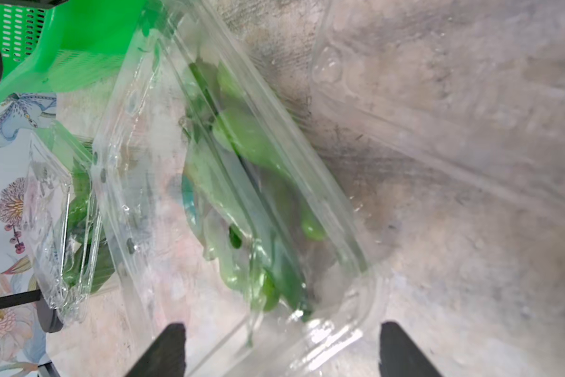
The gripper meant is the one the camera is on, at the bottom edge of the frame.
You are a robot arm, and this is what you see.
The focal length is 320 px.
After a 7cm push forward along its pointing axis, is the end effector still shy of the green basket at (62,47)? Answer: Yes.
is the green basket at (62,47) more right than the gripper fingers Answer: No.
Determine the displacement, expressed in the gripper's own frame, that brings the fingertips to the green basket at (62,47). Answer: Left: 15.3cm, then up: 5.7cm, then forward: 16.7cm.
